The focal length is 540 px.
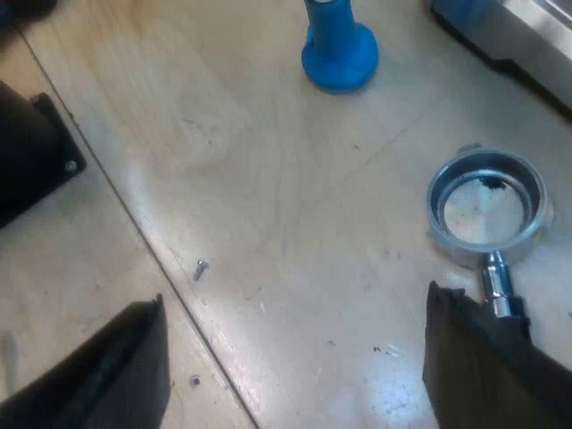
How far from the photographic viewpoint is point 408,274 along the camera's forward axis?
323mm

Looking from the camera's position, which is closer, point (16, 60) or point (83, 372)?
point (83, 372)

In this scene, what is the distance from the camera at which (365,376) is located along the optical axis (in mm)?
312

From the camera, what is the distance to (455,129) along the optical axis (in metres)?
0.343

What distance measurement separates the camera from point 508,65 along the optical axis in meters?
0.348

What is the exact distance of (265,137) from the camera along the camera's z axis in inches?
14.60

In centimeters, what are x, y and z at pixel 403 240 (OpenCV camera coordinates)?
(6.6, 1.0, 32.9)

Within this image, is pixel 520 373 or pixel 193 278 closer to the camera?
pixel 520 373

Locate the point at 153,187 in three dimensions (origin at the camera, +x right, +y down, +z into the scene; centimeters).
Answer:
(-9.7, -2.6, 37.8)

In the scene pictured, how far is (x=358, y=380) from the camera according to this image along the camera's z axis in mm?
312

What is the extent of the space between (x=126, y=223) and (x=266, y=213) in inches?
3.90

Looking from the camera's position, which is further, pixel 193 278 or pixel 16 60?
pixel 16 60

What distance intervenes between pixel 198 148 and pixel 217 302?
10.9 cm

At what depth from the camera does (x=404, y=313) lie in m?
0.317

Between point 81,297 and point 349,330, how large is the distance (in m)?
0.179

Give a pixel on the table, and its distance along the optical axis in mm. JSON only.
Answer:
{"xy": [268, 179], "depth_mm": 361}

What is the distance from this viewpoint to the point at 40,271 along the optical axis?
37.8 cm

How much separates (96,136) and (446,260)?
261 mm
